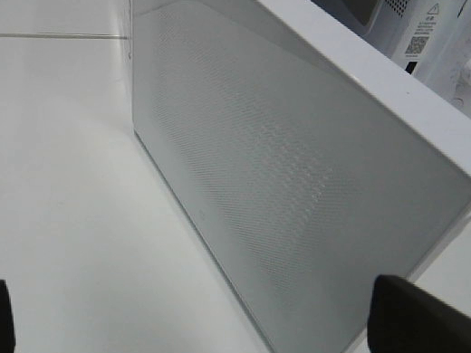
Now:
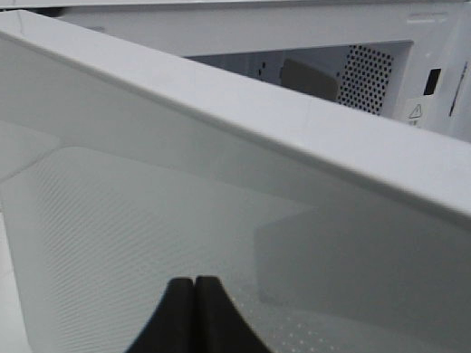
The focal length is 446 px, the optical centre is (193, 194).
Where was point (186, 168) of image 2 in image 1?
out of view
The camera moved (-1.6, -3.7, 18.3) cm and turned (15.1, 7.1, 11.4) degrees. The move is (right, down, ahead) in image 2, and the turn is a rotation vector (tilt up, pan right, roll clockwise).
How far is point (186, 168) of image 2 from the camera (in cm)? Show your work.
Match in image 1: out of view, so can't triangulate
Estimated depth ≈ 12.6 cm
